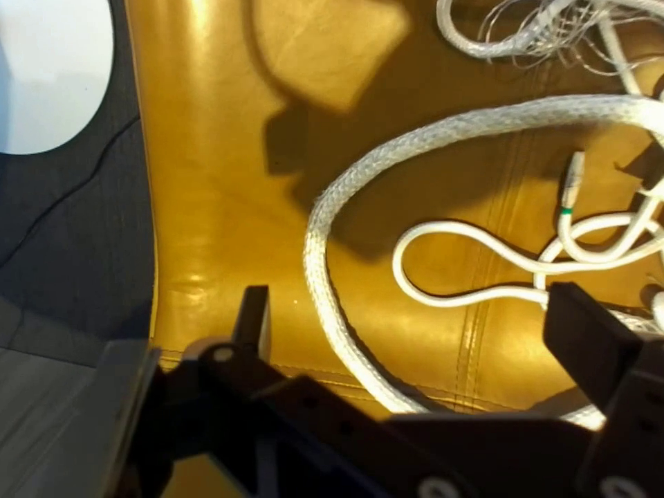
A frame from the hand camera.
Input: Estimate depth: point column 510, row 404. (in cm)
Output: 33.0
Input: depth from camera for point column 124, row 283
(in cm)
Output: 127.9
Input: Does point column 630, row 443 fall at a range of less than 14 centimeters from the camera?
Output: yes
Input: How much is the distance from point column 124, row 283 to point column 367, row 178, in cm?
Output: 113.7
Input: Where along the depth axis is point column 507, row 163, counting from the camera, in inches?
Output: 11.0
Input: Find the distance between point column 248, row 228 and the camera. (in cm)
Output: 31.3
